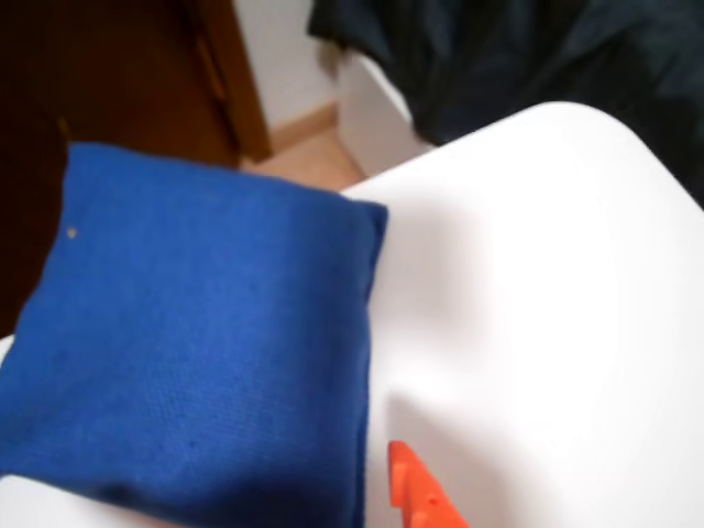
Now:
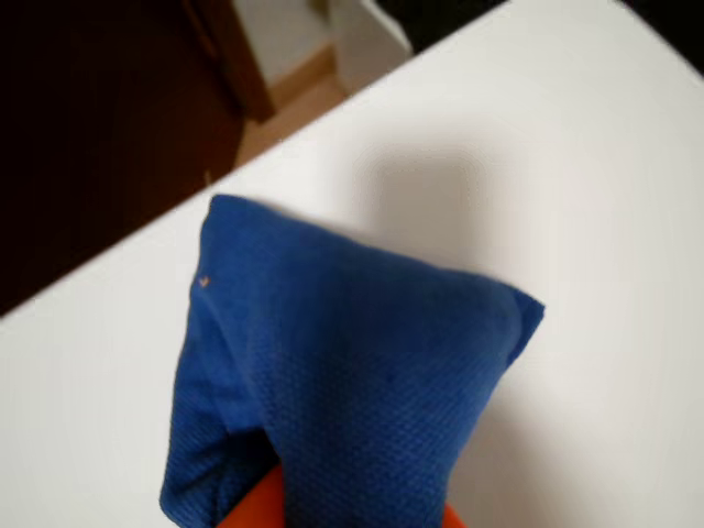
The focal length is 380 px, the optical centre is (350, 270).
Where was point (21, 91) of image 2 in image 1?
[7, 82]
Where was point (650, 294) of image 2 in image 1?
[668, 428]
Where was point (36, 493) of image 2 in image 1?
out of view
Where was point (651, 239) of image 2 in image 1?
[672, 365]
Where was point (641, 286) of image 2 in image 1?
[659, 418]
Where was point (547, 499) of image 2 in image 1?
out of view
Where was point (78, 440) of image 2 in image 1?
out of view
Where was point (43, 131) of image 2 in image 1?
[23, 126]
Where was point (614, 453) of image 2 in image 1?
out of view
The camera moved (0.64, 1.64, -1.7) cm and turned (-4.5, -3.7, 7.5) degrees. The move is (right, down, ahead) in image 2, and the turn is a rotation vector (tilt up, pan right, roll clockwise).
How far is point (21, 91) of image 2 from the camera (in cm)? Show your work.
Same point in image 1: (7, 82)
Lens distortion: too large to triangulate
Depth by eye ≈ 37.0 cm
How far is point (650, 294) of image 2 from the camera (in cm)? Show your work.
Same point in image 1: (668, 428)
Lens distortion: small
With the camera's turn undone = (668, 428) rotated by (4.5, 3.7, -7.5) degrees = (720, 357)
Disparity in x = 720 - 650 = 70 px
Pixels from centre = 720 - 350 = 370 px
Depth = (focal length · move right - pixels from centre · move ahead) / disparity = (380 · 0.64 - 370 · (-1.7)) / 70 = (243.2 - (-629)) / 70 = 872.2 / 70 = 12.5 cm
